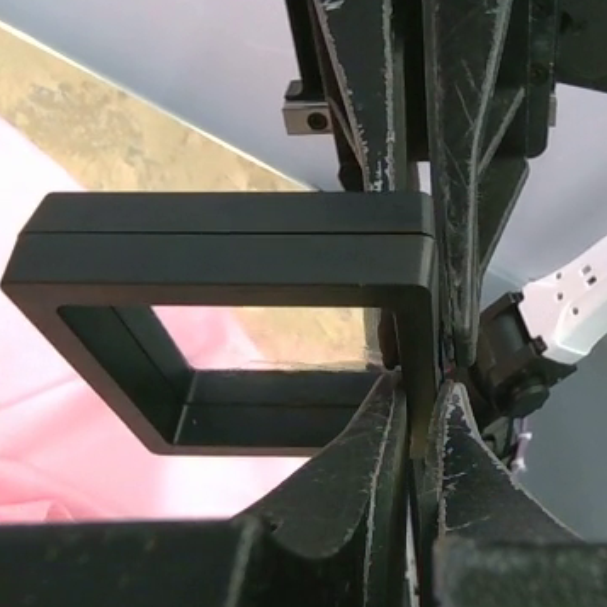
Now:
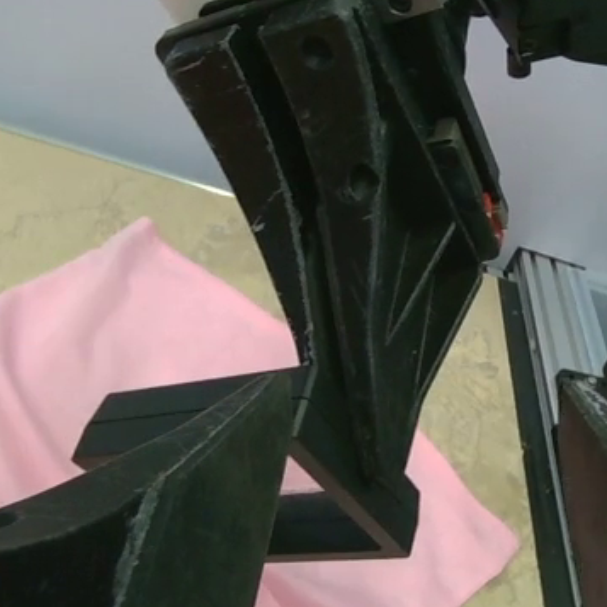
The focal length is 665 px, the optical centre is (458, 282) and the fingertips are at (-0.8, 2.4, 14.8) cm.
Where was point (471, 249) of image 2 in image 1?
[525, 133]
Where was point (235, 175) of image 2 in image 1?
out of view
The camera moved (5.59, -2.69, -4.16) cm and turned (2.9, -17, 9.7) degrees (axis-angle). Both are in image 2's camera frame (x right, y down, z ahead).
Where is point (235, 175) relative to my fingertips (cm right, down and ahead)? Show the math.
Match in image 1: out of view, so can't triangulate
Depth by eye ≈ 17.5 cm
Right of the camera = (x − centre x) × depth ÷ focal length = (235 − 458) × 17.5 ÷ 665 = -5.9 cm
Down from the camera = (y − centre y) × depth ÷ focal length = (175 − 282) × 17.5 ÷ 665 = -2.8 cm
Offset = (right, down, depth) − fingertips = (-5.9, -2.8, 17.5) − (-0.8, 2.4, 14.8) = (-5.1, -5.2, 2.7) cm
Between the fingers? no
